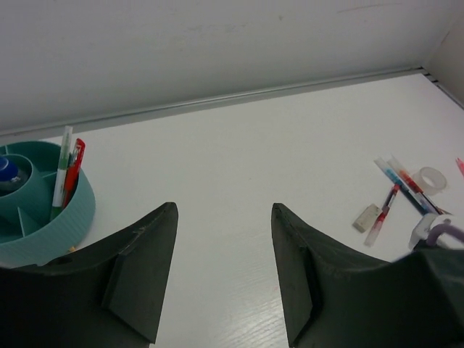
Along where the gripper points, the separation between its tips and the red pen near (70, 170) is 14.5 centimetres.
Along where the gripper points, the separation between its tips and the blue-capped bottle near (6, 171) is 11.6 centimetres.
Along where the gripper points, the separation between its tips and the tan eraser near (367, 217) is 15.5 centimetres.
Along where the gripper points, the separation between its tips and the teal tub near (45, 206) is 10.8 centimetres.
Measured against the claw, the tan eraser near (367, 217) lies right.
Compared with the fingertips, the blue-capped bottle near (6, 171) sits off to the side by 24.0 centimetres to the left.
